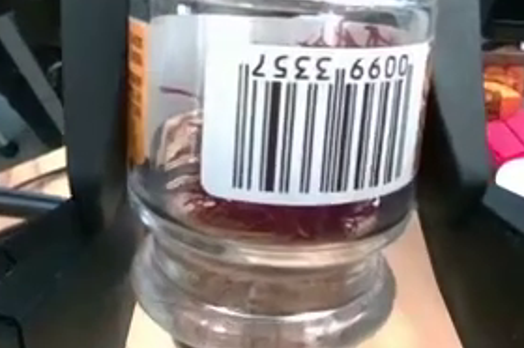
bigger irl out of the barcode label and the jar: the jar
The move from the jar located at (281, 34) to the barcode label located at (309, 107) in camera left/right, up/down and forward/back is 0.4 cm right, 0.9 cm down and 0.1 cm forward.
